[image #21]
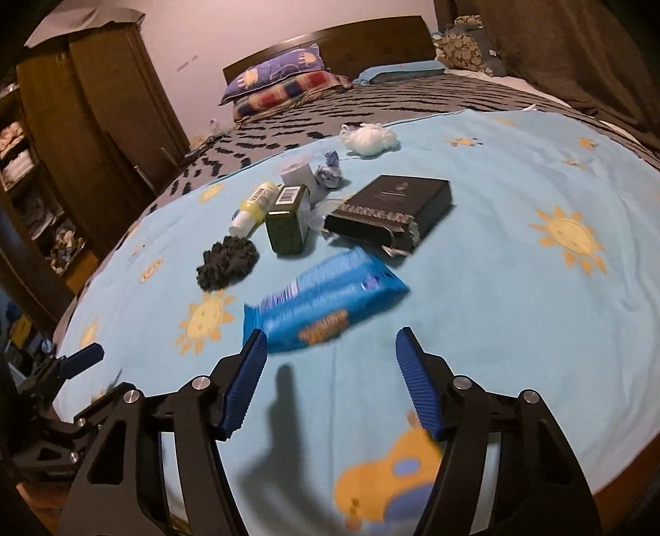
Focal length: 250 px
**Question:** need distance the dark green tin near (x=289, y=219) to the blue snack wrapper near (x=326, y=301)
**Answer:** 3.2 inches

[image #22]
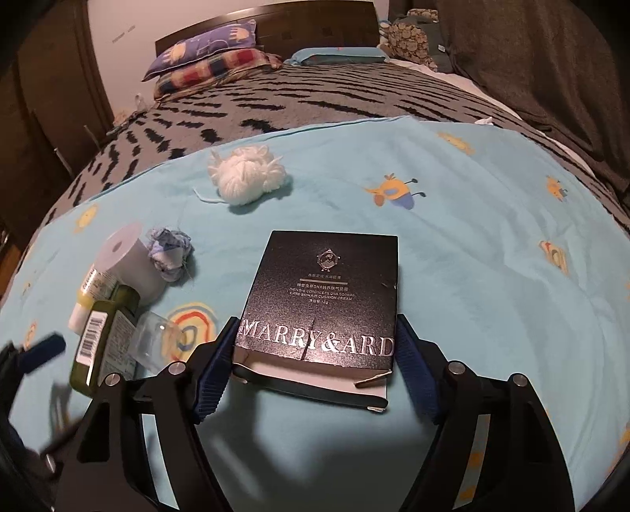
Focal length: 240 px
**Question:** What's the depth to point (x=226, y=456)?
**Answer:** 3.2 inches

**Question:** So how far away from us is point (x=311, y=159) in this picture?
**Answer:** 9.1 inches

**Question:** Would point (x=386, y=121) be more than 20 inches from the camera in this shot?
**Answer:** no

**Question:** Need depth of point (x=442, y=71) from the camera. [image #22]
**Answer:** 32.0 inches

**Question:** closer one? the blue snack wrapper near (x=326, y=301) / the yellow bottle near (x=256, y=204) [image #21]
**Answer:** the blue snack wrapper

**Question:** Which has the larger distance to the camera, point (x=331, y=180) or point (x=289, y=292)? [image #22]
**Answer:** point (x=331, y=180)

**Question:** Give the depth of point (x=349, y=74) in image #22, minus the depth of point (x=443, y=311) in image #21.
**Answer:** 22.5 inches

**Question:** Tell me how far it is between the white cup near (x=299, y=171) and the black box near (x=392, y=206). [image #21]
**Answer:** 4.8 inches

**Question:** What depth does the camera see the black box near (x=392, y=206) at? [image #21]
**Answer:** 6.7 inches

